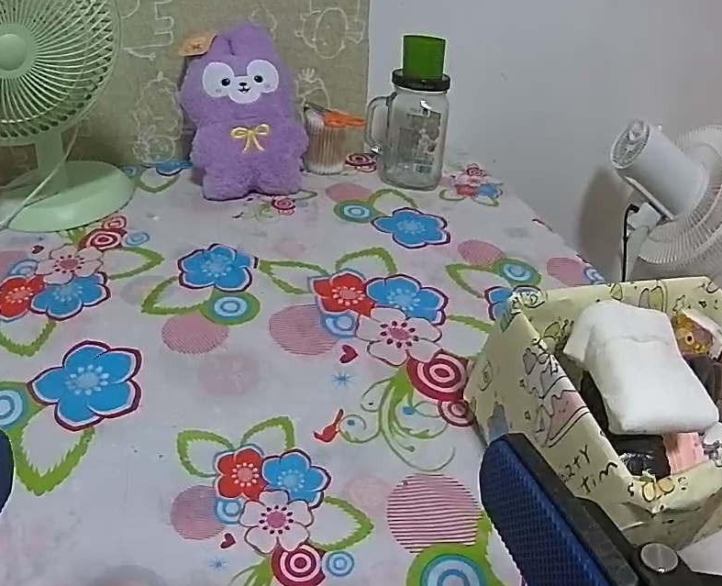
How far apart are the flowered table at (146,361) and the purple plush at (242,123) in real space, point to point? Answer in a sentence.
The estimated distance from the purple plush at (242,123) to the flowered table at (146,361) is 33.0 cm.
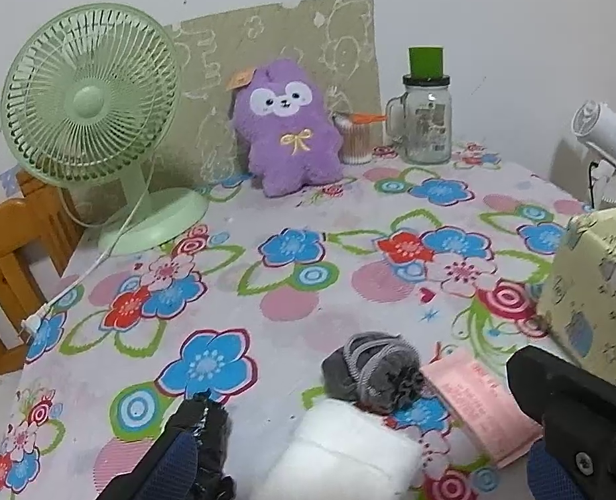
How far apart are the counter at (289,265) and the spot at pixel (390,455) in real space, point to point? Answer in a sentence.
The estimated distance from the spot at pixel (390,455) to the counter at (289,265) is 24.9 cm.
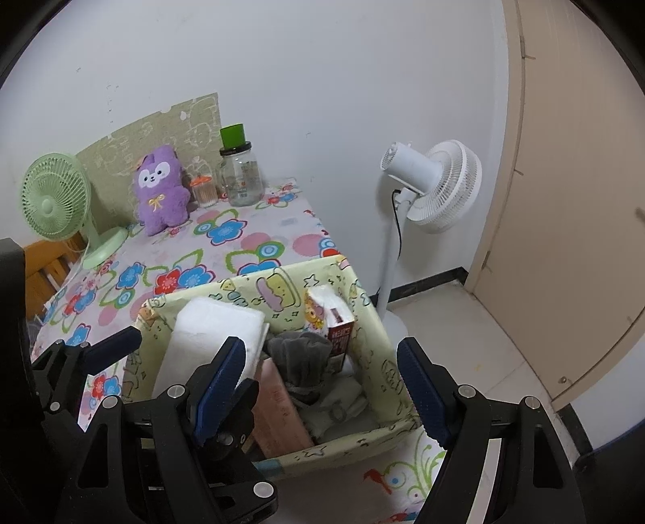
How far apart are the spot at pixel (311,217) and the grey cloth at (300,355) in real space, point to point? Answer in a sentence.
The estimated distance from the grey cloth at (300,355) to the spot at pixel (311,217) is 34.4 cm.
